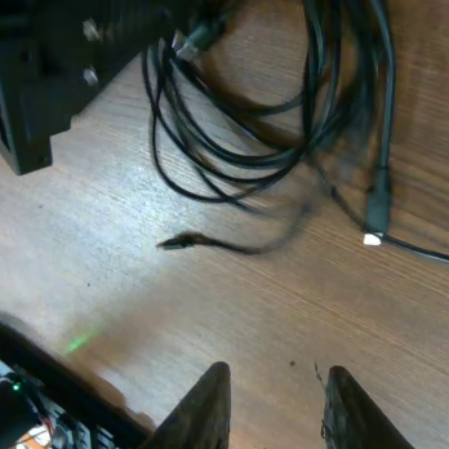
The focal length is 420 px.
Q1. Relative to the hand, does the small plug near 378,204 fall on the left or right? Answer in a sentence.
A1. The lateral correction needed for the small plug near 378,204 is to the right.

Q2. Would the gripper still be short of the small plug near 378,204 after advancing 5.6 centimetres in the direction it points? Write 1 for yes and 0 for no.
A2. 1

